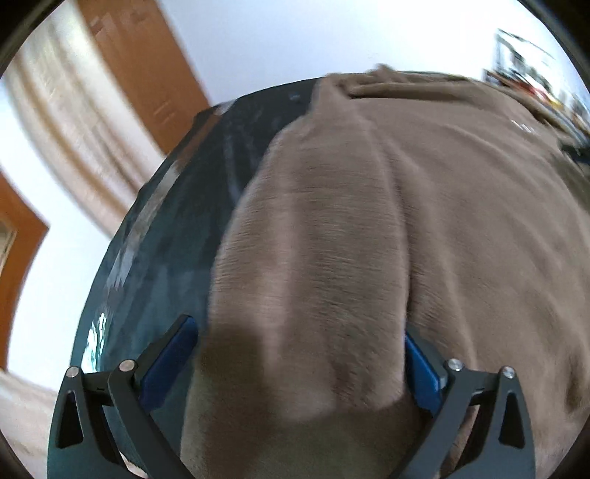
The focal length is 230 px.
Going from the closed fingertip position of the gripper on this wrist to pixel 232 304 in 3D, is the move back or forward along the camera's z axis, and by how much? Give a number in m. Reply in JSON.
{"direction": "back", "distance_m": 0.024}

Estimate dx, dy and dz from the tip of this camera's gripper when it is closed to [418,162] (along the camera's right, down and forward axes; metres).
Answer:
(0.103, -0.105, 0.025)

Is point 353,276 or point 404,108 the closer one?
point 353,276

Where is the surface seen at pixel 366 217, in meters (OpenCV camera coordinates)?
(0.041, -0.017, 0.122)

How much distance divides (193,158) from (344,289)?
11.70 inches

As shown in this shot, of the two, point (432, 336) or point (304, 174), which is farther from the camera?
point (304, 174)

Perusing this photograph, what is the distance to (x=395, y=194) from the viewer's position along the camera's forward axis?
0.134 m

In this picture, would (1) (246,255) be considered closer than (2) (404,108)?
Yes

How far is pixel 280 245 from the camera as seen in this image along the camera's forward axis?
12.2 cm

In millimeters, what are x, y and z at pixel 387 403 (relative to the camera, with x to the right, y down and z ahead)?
(37, 63, 69)

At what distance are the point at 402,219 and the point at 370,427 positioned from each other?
0.369 feet

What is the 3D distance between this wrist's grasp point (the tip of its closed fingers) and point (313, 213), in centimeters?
5.6

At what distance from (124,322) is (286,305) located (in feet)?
0.569

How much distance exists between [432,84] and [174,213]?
384mm

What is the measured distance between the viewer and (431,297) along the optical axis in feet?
0.309

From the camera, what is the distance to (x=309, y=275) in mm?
112

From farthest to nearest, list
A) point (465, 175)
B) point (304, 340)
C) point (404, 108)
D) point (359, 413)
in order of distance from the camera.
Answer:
point (404, 108)
point (465, 175)
point (304, 340)
point (359, 413)

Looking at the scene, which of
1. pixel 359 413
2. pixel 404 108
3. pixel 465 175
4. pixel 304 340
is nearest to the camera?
pixel 359 413

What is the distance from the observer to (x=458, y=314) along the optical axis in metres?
0.087

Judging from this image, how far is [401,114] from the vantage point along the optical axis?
20.4 centimetres

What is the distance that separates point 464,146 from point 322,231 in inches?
7.01

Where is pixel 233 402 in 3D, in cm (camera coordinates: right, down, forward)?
(-2.7, 6.8, 7.9)

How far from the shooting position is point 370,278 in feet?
0.331

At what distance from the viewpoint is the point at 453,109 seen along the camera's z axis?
198 millimetres

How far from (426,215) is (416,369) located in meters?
0.092

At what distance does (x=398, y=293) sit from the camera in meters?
0.093

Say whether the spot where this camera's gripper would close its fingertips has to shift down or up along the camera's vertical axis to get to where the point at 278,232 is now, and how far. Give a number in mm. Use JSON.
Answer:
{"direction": "up", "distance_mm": 43}
